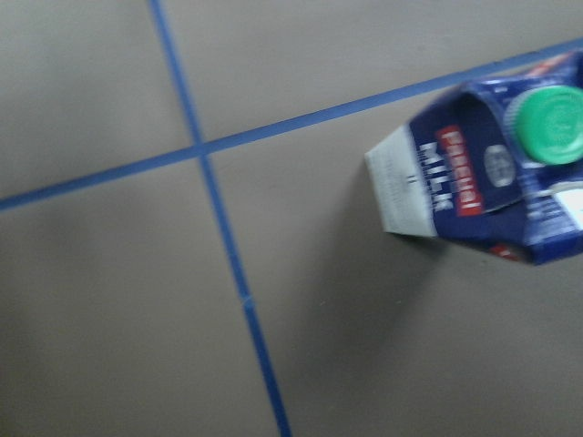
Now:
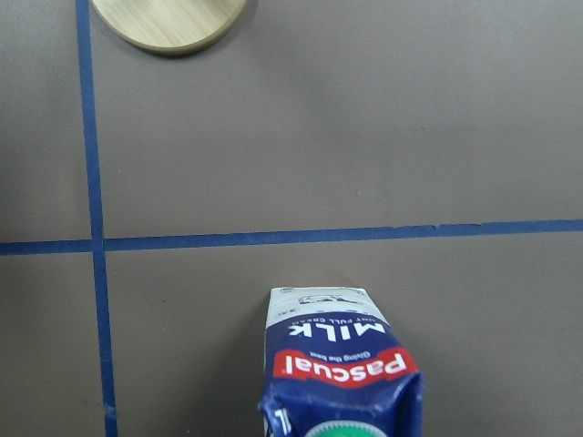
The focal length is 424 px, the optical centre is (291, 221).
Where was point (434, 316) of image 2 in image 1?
hidden
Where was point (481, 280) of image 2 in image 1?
out of view
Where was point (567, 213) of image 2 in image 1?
out of view
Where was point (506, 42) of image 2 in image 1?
out of view
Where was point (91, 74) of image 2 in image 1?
out of view
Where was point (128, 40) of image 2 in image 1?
out of view
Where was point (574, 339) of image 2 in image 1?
out of view
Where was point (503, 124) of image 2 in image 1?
out of view
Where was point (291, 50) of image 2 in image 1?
out of view
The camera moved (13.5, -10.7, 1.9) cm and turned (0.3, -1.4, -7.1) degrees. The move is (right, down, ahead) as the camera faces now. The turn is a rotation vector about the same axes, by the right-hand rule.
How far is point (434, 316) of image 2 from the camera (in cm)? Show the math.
In image 1: hidden, so can't triangulate
Depth by eye ≈ 33.8 cm
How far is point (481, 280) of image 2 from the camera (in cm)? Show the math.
In image 1: out of view, so can't triangulate
Depth by eye ≈ 33.7 cm
